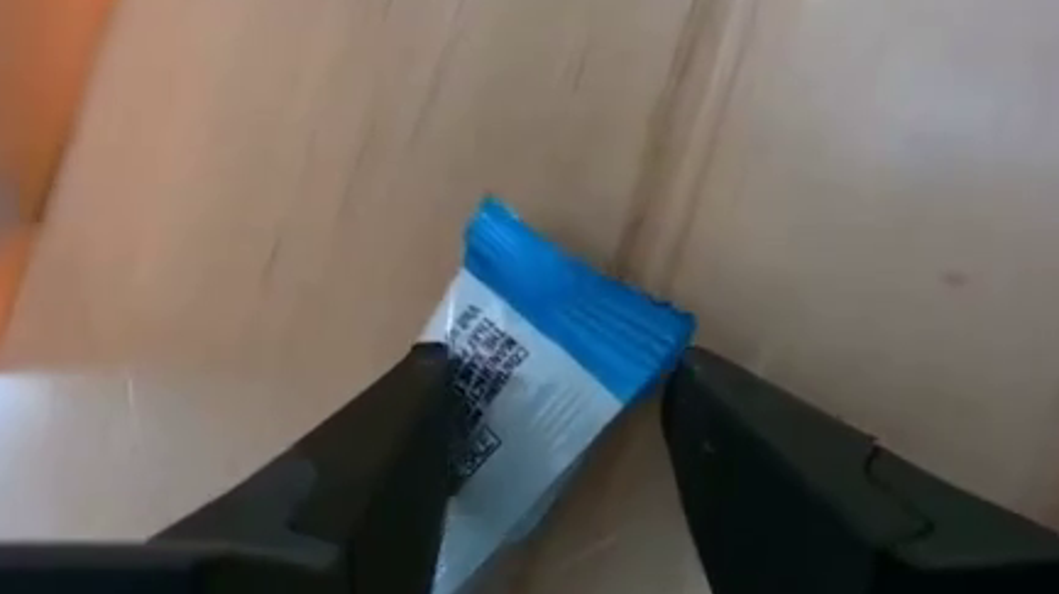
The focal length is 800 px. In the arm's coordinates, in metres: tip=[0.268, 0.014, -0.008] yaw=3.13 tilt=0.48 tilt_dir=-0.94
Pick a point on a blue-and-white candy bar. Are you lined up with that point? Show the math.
Blue-and-white candy bar: at (544, 367)
Going straight down, the gripper lands at: (564, 377)
Gap right in the picture: about 0.000 m
Gap up in the picture: about 0.003 m
Picture right, in the arm's axes = (cos(yaw), sin(yaw)) = (cos(3.13), sin(3.13)) = (-1.000, 0.012)
Picture up, in the arm's axes = (-sin(yaw), cos(yaw)) = (-0.012, -1.000)
Move = gap right * picture right + gap up * picture up = 0.000 * (-1.000, 0.012) + 0.003 * (-0.012, -1.000) = (0.000, -0.003) m
New position = tip + move = (0.268, 0.014) + (0.000, -0.003) = (0.268, 0.011) m
Length of the move = sqrt(0.000^2 + (-0.003)^2) = 0.003 m
Lined up (within 0.02 m)? 0.003 < 0.02, so yes
